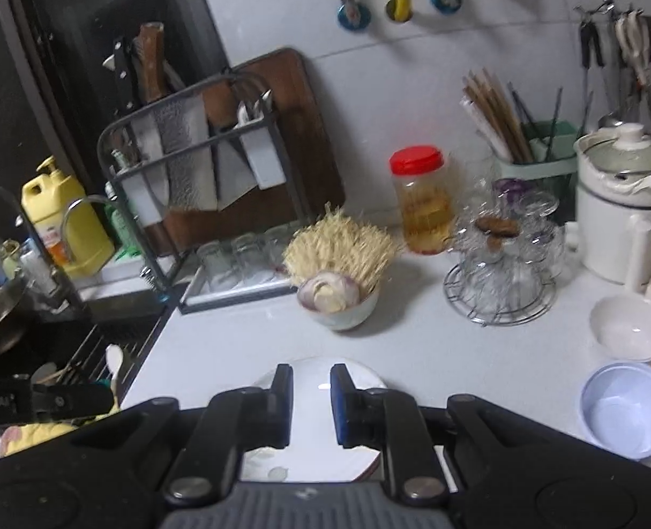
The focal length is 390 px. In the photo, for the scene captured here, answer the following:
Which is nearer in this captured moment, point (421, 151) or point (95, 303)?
point (421, 151)

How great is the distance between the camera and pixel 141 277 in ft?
3.045

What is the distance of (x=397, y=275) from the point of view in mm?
663

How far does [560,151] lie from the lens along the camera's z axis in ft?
1.870

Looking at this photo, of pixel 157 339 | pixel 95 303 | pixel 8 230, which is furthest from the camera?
pixel 8 230

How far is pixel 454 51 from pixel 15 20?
43.23 inches

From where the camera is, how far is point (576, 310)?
1.554 ft

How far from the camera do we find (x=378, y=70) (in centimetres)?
62.6

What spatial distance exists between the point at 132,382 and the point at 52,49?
90.5 centimetres

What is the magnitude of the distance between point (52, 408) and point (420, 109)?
2.235ft

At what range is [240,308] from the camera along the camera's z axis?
0.704 meters

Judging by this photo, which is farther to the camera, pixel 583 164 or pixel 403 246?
pixel 403 246

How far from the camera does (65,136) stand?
34.45 inches

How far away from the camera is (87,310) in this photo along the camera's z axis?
2.892ft

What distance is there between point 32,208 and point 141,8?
1.934 ft

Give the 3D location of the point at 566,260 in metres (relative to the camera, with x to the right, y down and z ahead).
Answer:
(0.395, -0.009, 0.564)

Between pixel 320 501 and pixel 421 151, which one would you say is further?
pixel 421 151

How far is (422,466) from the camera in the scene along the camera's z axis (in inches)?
2.40

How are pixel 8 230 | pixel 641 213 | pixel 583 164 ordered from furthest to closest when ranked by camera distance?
pixel 8 230 > pixel 583 164 > pixel 641 213

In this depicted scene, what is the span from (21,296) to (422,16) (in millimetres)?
1182

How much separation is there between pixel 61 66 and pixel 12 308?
682 mm

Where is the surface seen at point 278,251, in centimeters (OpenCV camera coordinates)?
(-8.4, -2.4, 71.5)

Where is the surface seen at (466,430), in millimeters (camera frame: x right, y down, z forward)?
(30, 35, 75)
